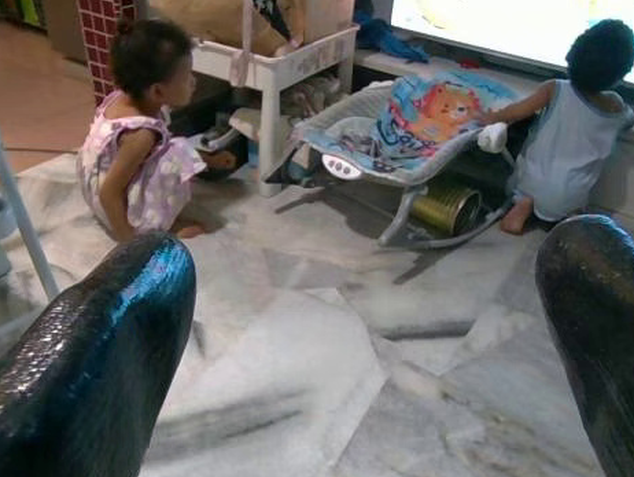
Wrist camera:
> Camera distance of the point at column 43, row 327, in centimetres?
Roughly 6.9 centimetres.
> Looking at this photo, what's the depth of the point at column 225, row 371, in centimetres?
108.2 centimetres from the camera.
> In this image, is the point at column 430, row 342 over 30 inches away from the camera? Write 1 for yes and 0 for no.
1
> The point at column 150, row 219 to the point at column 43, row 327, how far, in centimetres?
Roughly 130.2 centimetres in a straight line.
